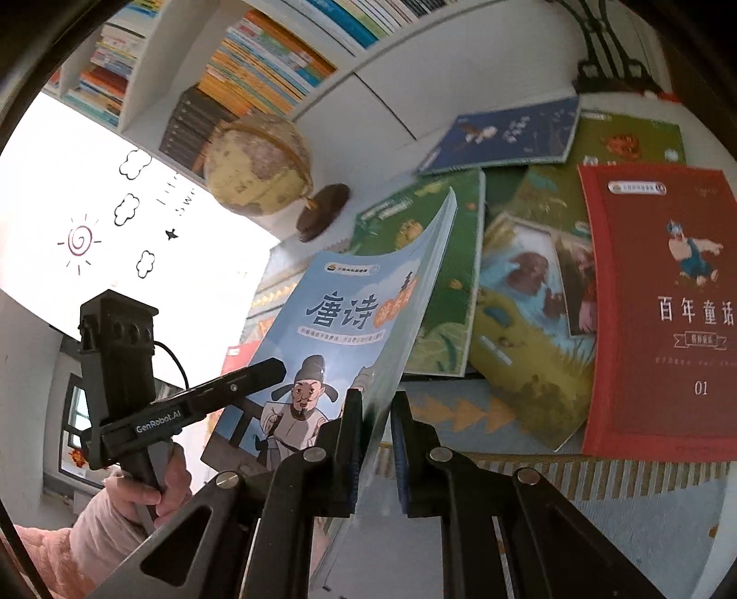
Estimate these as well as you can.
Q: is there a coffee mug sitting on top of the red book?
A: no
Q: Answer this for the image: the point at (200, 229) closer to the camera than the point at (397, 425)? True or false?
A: False.
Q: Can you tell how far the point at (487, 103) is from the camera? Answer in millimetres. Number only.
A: 323
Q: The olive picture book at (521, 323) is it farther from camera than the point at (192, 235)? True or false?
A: False.
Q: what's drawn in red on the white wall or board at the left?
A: a spiral sun with rays
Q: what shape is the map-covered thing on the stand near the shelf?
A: round, a sphere
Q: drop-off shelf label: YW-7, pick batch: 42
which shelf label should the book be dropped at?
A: YW-7
